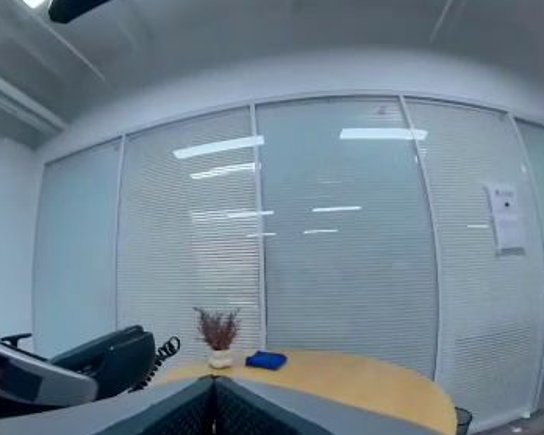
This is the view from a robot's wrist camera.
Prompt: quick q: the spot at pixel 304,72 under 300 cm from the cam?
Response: yes

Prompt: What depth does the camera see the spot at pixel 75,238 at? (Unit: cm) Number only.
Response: 149

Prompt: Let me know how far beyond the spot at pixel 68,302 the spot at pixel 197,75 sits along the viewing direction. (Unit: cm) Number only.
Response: 44

